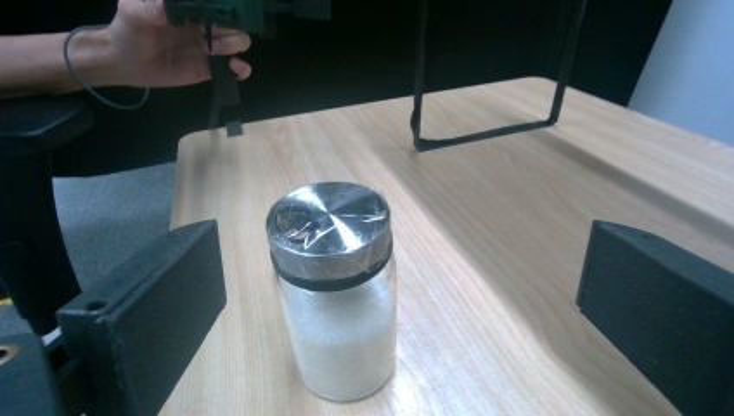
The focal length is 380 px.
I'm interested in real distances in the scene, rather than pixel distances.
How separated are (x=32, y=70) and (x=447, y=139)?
48.4 cm

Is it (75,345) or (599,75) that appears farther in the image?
(599,75)

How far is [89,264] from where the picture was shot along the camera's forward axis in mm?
1317

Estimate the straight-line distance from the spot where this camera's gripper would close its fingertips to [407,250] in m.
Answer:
0.24

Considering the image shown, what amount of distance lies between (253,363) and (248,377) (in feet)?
0.03

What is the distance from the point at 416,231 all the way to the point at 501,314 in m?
0.12

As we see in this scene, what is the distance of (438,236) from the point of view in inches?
14.54

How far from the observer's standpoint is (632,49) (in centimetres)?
142.0

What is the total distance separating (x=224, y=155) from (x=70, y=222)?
143.2 centimetres

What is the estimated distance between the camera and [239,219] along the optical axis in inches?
15.87

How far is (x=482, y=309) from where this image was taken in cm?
29.2

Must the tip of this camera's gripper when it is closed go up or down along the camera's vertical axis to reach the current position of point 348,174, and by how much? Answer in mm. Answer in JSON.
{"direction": "up", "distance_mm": 49}

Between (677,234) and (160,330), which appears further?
(677,234)

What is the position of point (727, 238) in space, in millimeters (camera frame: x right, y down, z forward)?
(341, 29, 354)

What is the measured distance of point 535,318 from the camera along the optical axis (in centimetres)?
28.4

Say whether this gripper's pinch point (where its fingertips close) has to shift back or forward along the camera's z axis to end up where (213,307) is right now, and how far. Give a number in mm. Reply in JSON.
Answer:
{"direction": "back", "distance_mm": 23}

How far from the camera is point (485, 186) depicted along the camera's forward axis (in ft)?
1.46

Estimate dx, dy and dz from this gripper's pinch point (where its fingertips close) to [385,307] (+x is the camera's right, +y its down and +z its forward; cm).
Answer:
(0.2, 4.9, 9.8)

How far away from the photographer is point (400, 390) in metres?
0.24

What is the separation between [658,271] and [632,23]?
1699mm

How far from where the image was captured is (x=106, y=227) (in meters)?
1.50

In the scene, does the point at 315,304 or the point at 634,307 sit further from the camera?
the point at 315,304

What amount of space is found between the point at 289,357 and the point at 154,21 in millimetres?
328

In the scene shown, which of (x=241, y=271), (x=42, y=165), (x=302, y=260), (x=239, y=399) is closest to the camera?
(x=302, y=260)

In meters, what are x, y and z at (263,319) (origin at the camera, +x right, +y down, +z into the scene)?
(-0.079, 0.086, 0.289)

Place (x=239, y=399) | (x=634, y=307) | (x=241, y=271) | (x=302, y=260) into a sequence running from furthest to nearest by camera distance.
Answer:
(x=241, y=271) → (x=239, y=399) → (x=302, y=260) → (x=634, y=307)

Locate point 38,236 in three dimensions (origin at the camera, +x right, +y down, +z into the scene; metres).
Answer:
(-0.372, 0.033, 0.424)
